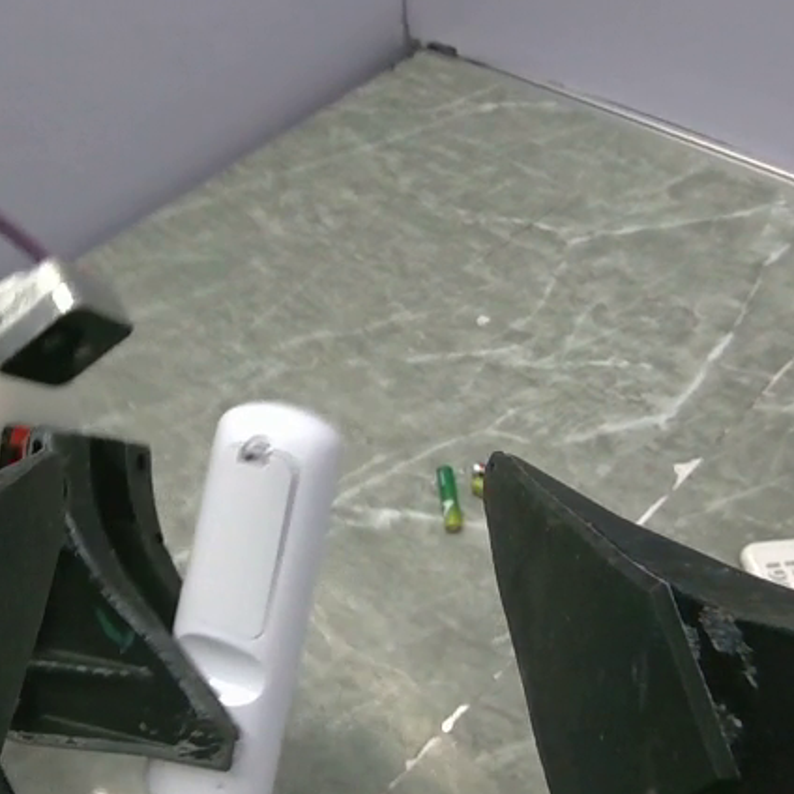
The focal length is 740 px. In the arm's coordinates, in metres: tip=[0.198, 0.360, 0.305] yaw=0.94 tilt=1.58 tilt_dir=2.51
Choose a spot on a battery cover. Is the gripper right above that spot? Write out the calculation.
Battery cover: at (270, 545)
Spot straight below the gripper: (385, 792)
Offset right in the picture ≈ -0.020 m
Offset up in the picture ≈ 0.031 m
Picture right, in the arm's axes = (cos(yaw), sin(yaw)) = (cos(0.94), sin(0.94)) = (0.590, 0.808)
Picture up, in the arm's axes = (-sin(yaw), cos(yaw)) = (-0.808, 0.590)
Move = offset right · picture right + offset up · picture up = -0.020 · (0.590, 0.808) + 0.031 · (-0.808, 0.590) = (-0.037, 0.002) m
Goal = tip + move = (0.198, 0.360) + (-0.037, 0.002) = (0.161, 0.362) m
Length of the move = √((-0.037)² + 0.002²) = 0.037 m
Lined up (within 0.02 m)? 0.037 ≥ 0.02, so no
